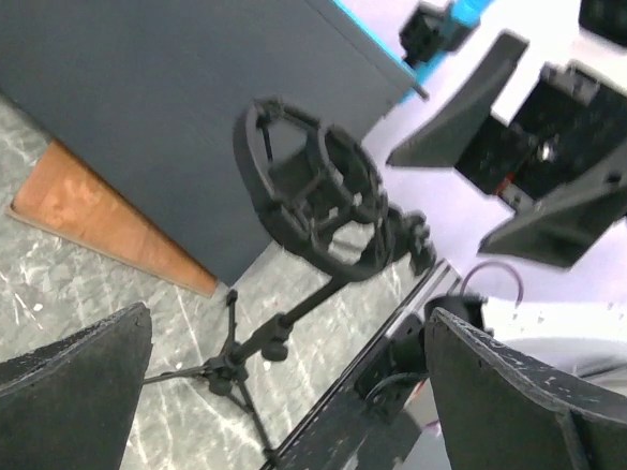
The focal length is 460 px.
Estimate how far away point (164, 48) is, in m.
0.451
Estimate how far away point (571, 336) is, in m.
0.534
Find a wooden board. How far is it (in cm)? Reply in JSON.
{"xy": [66, 203], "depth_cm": 47.7}
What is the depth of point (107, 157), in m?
0.488
